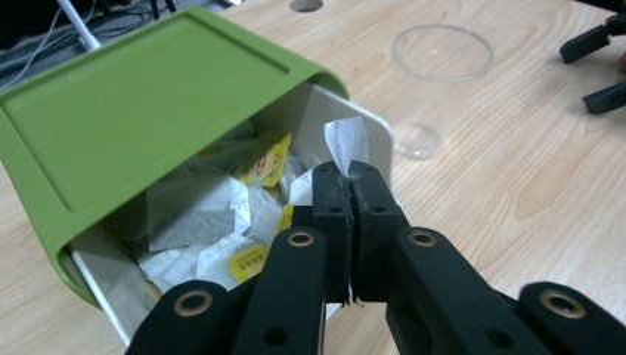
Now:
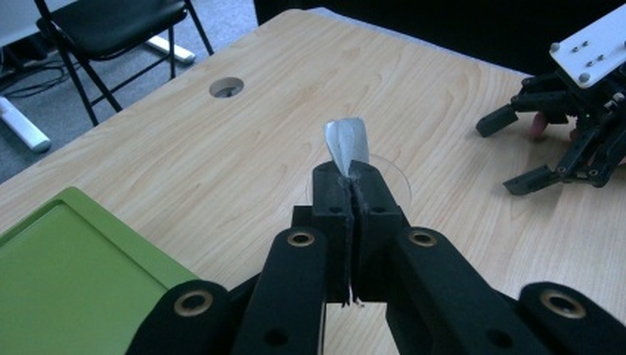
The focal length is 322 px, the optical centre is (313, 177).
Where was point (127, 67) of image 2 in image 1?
hidden
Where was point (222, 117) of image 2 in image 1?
[301, 27]
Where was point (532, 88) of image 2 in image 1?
moved
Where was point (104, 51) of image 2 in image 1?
out of view
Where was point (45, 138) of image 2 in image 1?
hidden
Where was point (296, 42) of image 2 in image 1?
out of view
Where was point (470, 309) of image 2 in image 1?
on the gripper
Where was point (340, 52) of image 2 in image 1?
out of view
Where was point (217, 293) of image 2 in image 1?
on the gripper
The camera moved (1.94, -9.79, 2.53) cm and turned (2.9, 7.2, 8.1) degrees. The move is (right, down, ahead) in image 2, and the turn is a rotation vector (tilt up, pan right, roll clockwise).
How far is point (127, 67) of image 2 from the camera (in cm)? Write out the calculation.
Same point in image 1: hidden, so can't triangulate
Estimated depth: about 164.7 cm
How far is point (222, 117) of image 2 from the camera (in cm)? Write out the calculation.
Same point in image 1: (301, 27)
Lens distortion: small
With the camera's turn undone = (301, 27) rotated by (-2.9, -7.2, -8.1) degrees = (241, 50)
Disparity in y = 50 - 117 = -67 px
Pixels from centre = 50 - 177 = -127 px
Depth = (focal length * move down - pixels from centre * move ahead) / disparity = (322 * (-9.79) - (-127) * 2.53) / (-67) = (-3152.38 - (-321.31)) / (-67) = -2831.07 / (-67) = 42.3 cm
